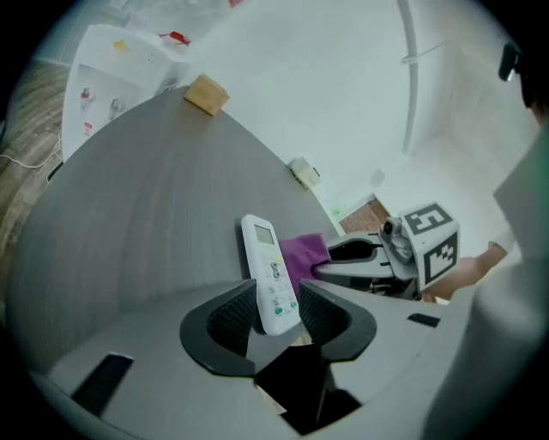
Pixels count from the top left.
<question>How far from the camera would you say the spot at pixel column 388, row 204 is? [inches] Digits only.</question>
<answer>56.0</answer>
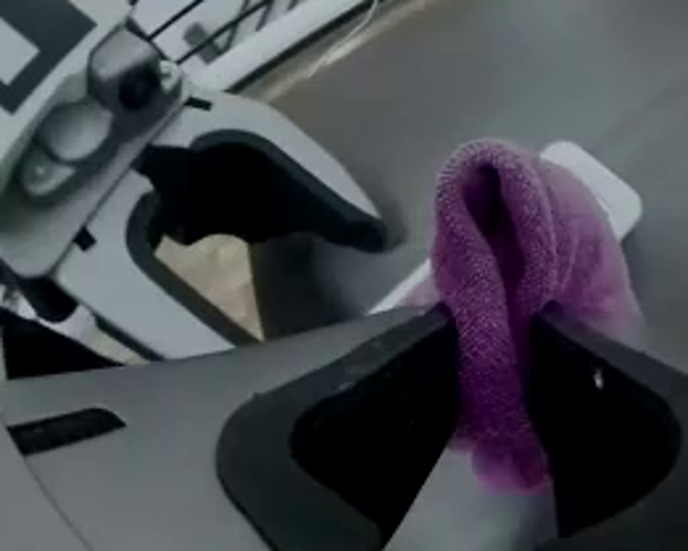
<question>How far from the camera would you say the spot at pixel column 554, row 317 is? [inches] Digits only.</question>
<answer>3.8</answer>
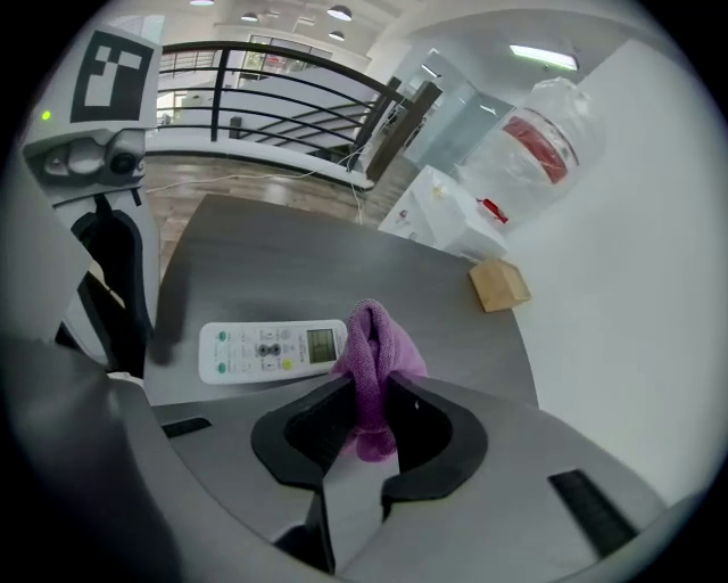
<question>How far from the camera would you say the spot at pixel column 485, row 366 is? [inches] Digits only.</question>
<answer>11.2</answer>
